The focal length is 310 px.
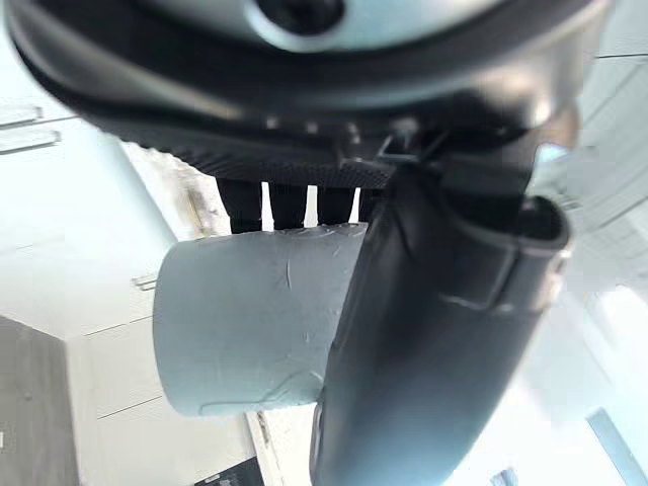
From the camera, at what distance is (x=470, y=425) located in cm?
6.3

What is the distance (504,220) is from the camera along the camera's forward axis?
0.051m

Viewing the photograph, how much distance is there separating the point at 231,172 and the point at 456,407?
0.079m

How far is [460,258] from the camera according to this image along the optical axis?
2.01 inches

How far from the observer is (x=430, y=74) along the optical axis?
0.154 ft

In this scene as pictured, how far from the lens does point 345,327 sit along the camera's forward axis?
71 millimetres

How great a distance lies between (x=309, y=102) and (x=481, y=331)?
0.159 feet

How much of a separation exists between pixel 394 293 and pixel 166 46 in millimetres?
55

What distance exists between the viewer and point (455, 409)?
6.2cm

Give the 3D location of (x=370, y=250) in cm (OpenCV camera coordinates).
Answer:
(0.7, -0.1, 6.4)

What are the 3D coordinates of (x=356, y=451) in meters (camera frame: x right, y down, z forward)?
(0.004, 0.045, 0.071)

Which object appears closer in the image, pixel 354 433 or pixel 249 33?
pixel 249 33

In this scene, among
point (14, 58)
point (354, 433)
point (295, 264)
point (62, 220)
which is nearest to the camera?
point (354, 433)

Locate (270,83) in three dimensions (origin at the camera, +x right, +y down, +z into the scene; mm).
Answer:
(-11, -27, 49)

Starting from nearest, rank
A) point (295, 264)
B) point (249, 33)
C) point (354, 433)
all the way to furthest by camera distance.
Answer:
point (249, 33) < point (354, 433) < point (295, 264)

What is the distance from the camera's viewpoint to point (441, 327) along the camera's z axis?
55 millimetres

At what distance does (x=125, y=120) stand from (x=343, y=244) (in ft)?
0.212

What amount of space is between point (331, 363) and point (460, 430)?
0.031 meters

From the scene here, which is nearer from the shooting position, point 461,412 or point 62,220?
point 461,412

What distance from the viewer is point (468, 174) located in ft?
0.178

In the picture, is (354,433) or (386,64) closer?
(386,64)

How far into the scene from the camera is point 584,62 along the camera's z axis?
0.069 m

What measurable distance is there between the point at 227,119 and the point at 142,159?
1021 millimetres
